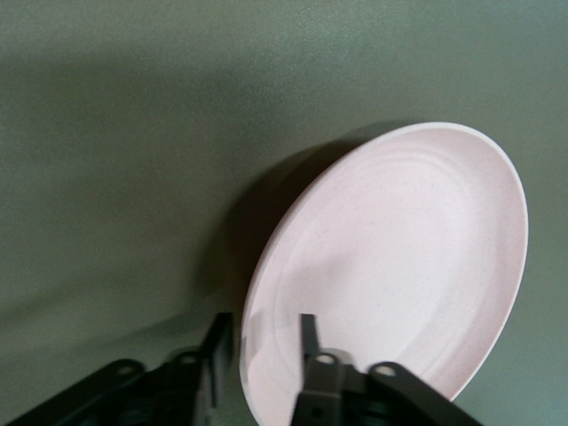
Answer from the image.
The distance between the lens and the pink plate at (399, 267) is 21.4cm.
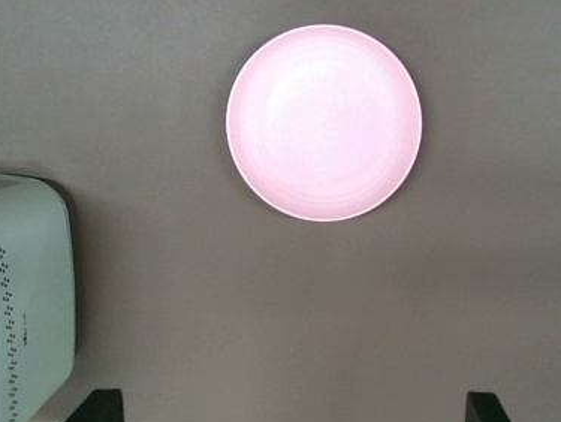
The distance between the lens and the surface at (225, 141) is 62.9cm.
